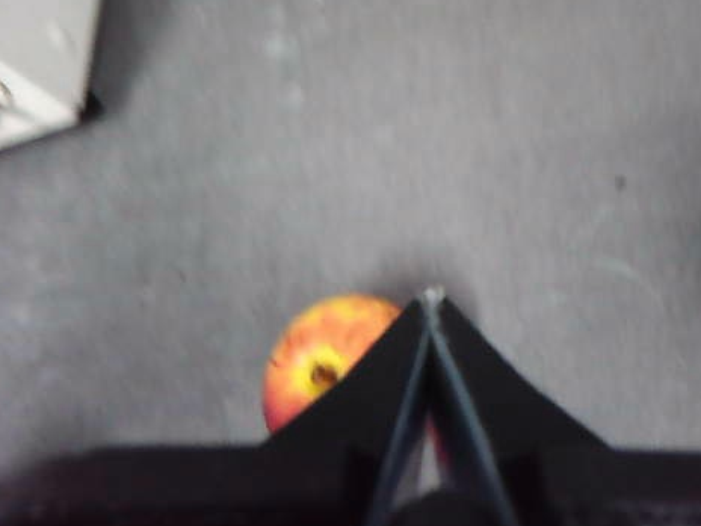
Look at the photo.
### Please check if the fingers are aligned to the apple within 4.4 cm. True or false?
False

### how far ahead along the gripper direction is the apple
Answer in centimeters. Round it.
11 cm

